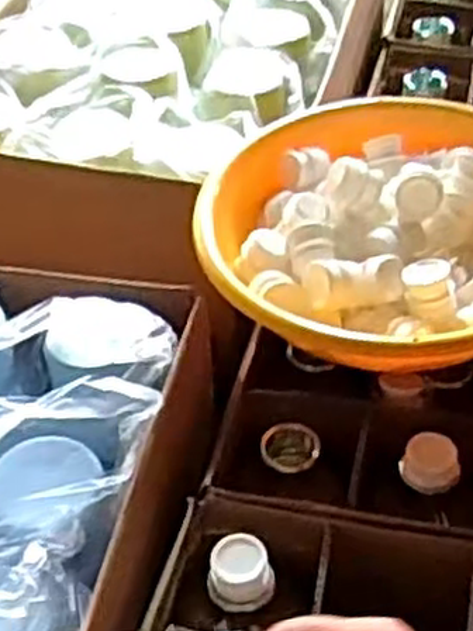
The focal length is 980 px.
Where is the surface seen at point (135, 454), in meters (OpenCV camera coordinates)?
(-0.079, 0.110, 0.772)

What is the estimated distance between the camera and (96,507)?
2.401ft

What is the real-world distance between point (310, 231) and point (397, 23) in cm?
65.0

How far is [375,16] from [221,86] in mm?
415

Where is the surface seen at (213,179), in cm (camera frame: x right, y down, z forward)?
(-2.2, -12.9, 95.6)

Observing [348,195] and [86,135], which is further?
[86,135]

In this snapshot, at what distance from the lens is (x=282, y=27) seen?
4.222 feet

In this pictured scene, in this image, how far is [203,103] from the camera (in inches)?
46.42

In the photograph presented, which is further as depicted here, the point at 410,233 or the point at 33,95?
the point at 33,95

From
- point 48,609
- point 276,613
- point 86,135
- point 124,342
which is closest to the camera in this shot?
point 48,609

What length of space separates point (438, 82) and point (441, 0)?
0.248 m

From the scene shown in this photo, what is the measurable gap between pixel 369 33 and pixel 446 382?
69.9cm

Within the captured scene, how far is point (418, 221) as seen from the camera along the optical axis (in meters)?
0.904

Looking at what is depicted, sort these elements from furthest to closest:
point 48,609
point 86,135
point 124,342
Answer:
1. point 86,135
2. point 124,342
3. point 48,609

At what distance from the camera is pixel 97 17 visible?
1.312m

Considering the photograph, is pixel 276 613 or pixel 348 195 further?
pixel 348 195

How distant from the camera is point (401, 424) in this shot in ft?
2.899

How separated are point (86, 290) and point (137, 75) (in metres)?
0.394

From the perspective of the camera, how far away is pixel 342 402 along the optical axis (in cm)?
89.6

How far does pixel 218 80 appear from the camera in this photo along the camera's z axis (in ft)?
3.848

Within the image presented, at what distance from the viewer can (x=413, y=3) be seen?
4.762 feet

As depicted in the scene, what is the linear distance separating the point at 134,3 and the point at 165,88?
0.654ft

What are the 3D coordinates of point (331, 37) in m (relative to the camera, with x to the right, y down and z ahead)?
(0.120, -0.348, 1.261)
